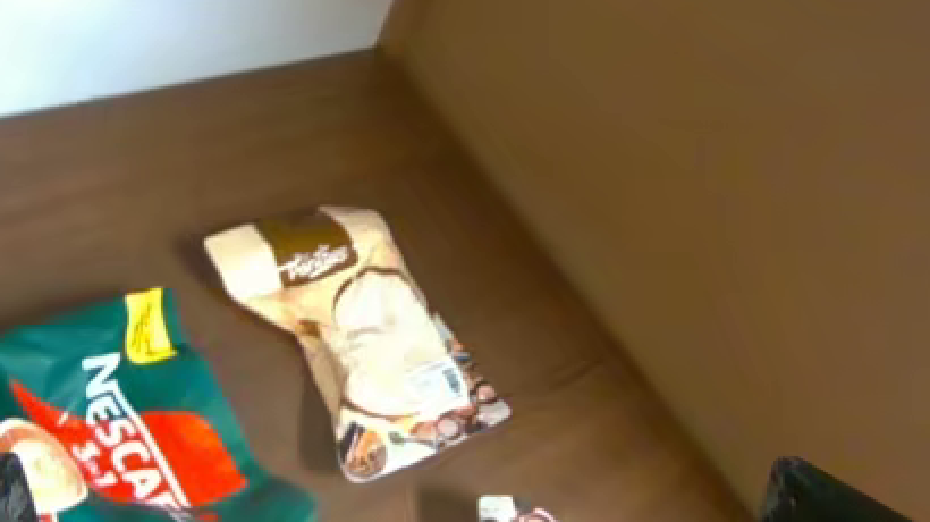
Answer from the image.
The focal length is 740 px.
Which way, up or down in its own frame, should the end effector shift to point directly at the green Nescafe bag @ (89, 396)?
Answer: Down.
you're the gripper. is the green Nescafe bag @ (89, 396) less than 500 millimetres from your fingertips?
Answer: Yes.
